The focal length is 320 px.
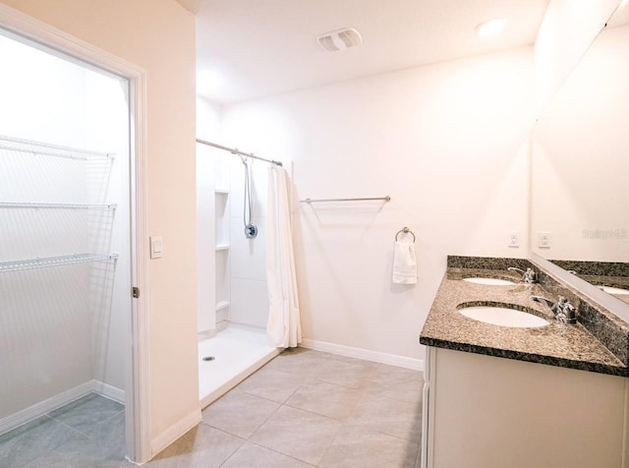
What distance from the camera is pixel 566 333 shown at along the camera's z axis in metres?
1.14

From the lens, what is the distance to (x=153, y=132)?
1.67 m

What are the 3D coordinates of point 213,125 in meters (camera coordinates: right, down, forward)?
(-1.08, -1.17, 3.42)

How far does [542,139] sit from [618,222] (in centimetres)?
117

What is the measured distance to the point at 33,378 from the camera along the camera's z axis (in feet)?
6.73

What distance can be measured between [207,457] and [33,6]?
216 centimetres

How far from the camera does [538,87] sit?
214 centimetres

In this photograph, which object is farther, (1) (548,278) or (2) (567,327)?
(1) (548,278)

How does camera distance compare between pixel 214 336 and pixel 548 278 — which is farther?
pixel 214 336

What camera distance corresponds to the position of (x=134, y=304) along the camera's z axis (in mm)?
1622

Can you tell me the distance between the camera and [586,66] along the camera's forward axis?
1299 mm

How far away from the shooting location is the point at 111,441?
5.96ft

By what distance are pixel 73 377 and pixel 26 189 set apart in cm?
133

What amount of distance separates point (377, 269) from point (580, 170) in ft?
5.47

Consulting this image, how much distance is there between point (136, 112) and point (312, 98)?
71.9 inches

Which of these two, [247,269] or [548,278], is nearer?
[548,278]

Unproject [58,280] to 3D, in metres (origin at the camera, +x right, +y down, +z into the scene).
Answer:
(-1.75, 0.32, 2.17)

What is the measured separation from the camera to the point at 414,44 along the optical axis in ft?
7.43

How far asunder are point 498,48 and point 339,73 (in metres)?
1.20

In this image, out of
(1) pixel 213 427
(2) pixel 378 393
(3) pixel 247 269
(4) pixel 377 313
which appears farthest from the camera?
(3) pixel 247 269

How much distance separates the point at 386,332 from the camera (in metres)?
2.81

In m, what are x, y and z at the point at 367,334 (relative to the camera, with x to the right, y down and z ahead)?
(0.48, 0.92, 2.89)

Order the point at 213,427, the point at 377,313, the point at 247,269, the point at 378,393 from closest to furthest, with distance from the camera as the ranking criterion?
the point at 213,427 < the point at 378,393 < the point at 377,313 < the point at 247,269
